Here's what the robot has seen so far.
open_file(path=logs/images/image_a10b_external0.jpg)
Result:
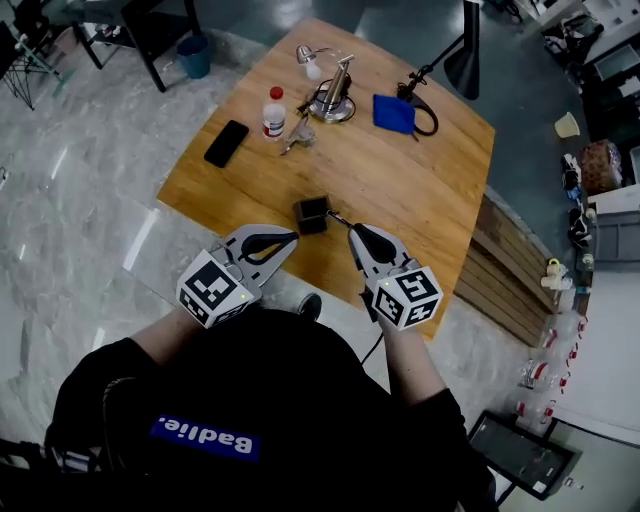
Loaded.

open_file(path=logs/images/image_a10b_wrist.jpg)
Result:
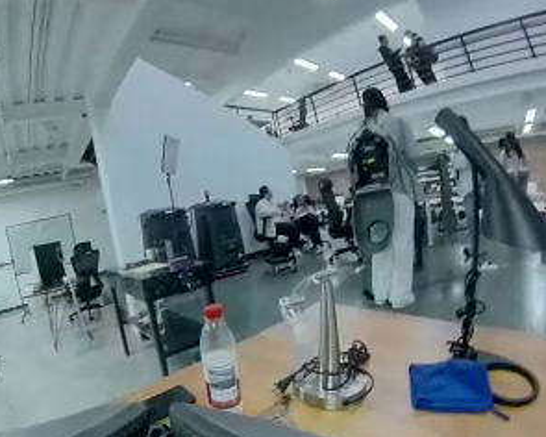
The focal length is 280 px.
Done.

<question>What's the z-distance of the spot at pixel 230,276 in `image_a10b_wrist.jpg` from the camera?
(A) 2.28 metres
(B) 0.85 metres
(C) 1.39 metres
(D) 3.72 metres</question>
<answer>(D)</answer>
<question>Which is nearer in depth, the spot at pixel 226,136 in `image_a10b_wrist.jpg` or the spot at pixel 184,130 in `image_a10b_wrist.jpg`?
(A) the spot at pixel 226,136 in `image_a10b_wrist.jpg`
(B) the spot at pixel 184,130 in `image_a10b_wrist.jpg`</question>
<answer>(B)</answer>
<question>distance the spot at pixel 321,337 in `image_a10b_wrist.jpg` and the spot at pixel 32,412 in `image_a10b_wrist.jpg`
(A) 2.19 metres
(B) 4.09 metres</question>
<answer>(A)</answer>
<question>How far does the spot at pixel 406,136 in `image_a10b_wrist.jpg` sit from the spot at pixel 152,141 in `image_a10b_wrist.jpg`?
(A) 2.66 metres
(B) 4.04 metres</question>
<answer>(A)</answer>
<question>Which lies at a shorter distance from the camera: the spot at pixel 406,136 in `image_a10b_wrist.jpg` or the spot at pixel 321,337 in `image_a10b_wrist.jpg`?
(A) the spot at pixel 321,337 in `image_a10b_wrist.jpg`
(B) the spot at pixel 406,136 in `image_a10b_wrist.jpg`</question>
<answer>(A)</answer>
